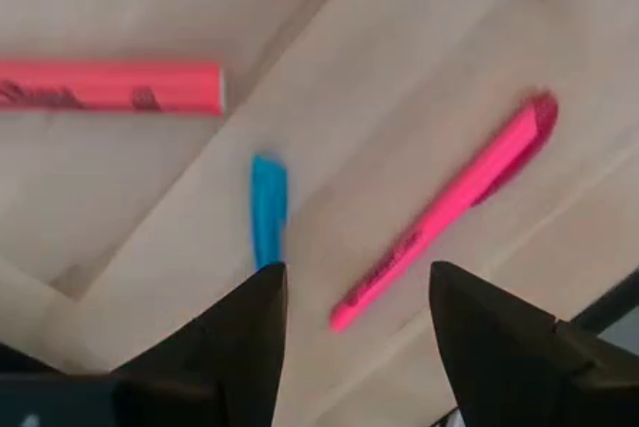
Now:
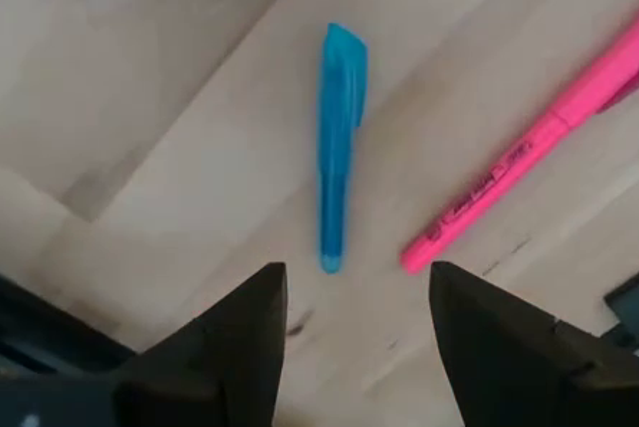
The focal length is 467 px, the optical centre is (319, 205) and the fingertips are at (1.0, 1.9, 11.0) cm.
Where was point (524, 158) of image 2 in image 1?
[417, 243]
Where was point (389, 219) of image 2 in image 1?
[315, 292]
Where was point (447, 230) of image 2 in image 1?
[362, 298]
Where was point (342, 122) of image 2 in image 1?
[271, 218]
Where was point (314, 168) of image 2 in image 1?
[252, 253]
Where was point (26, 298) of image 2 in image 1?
[26, 360]
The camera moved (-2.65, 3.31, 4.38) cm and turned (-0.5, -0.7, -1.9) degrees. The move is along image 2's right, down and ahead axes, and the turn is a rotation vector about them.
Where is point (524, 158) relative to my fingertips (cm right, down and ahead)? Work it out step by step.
Match in image 1: (417, 243)
Lens distortion: small
Corrected for the turn = (417, 243) rotated by (0.5, 0.7, 1.9) degrees = (422, 242)
Parallax in x = 422 − 524 = -102 px
Pixels from centre = 422 − 319 = 103 px
Depth = (focal length × move right − pixels from centre × move ahead) / parallax = (467 × (-2.65) − 103 × 4.38) / (-102) = (-1237.55 − 451.14) / (-102) = -1688.69 / (-102) = 16.6 cm
Right of the camera = (x − centre x) × depth / focal length = (524 − 319) × 16.6 / 467 = 7.3 cm
Down from the camera = (y − centre y) × depth / focal length = (158 − 205) × 16.6 / 467 = -1.7 cm
From the fingertips = (right, down, depth) − fingertips = (7.3, -1.7, 16.6) − (1.0, 1.9, 11.0) = (6.3, -3.6, 5.6) cm
Between the fingers? no
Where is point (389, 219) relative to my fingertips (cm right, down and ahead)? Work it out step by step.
Match in image 1: (315, 292)
Lens distortion: small
Corrected for the turn = (315, 292) rotated by (0.5, 0.7, 1.9) degrees = (318, 288)
Parallax in x = 318 − 389 = -71 px
Pixels from centre = 318 − 319 = -1 px
Depth = (focal length × move right − pixels from centre × move ahead) / parallax = (467 × (-2.65) − (-1) × 4.38) / (-71) = (-1237.55 − (-4.38)) / (-71) = -1233.17 / (-71) = 17.4 cm
Right of the camera = (x − centre x) × depth / focal length = (389 − 319) × 17.4 / 467 = 2.6 cm
Down from the camera = (y − centre y) × depth / focal length = (219 − 205) × 17.4 / 467 = 0.5 cm
From the fingertips = (right, down, depth) − fingertips = (2.6, 0.5, 17.4) − (1.0, 1.9, 11.0) = (1.6, -1.4, 6.4) cm
Between the fingers? no
